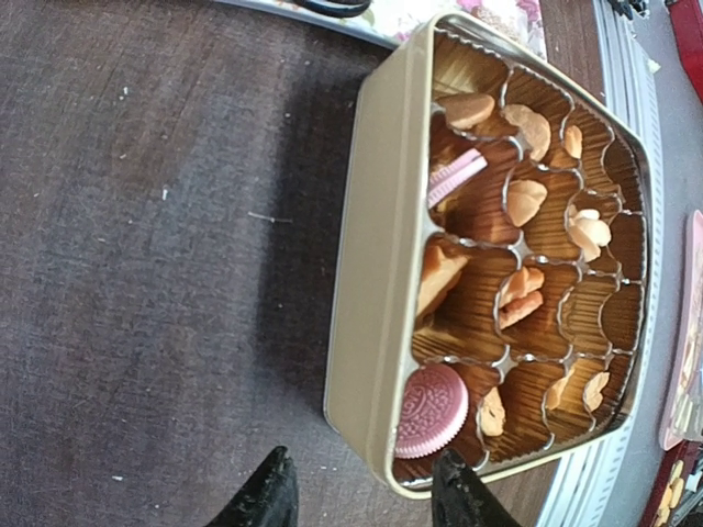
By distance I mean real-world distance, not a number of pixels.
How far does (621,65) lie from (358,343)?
1.287 feet

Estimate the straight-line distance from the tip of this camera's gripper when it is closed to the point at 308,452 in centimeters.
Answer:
7.0

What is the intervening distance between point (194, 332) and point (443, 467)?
102 millimetres

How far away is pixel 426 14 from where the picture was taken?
170 mm

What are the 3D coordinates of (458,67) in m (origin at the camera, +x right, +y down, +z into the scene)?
(0.041, -0.088, 0.136)

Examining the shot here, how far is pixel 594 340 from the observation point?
0.168m

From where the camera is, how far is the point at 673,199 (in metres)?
0.316

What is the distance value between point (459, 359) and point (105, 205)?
0.145 meters

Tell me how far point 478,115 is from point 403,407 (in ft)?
0.387

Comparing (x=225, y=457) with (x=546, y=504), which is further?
(x=546, y=504)

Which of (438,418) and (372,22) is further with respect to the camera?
(372,22)

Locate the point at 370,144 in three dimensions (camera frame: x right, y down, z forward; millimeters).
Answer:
(4, -52, 141)

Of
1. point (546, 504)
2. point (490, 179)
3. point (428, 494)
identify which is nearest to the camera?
point (428, 494)

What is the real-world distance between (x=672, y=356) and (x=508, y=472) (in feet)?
1.195

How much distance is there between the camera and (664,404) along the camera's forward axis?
32.1 cm

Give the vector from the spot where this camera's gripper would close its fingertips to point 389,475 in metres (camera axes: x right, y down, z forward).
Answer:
(0.008, 0.011, 0.013)

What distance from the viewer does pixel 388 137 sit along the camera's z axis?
5.00 inches

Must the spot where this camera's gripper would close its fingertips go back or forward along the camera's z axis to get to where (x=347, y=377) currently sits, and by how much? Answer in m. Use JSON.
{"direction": "forward", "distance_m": 0.043}

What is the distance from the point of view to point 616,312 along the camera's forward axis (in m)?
0.189

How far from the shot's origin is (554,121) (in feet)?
0.519

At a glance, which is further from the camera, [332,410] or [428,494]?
[332,410]

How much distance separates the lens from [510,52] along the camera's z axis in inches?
5.12

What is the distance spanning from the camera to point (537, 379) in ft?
0.513

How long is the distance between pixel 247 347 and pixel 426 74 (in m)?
0.121

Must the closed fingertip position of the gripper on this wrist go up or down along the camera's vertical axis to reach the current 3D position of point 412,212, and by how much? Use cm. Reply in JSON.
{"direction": "up", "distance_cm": 7.2}

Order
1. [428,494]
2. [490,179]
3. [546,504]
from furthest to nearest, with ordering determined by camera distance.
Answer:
[546,504] → [490,179] → [428,494]

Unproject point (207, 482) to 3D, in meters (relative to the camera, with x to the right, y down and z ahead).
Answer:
(-0.067, 0.090, 0.133)
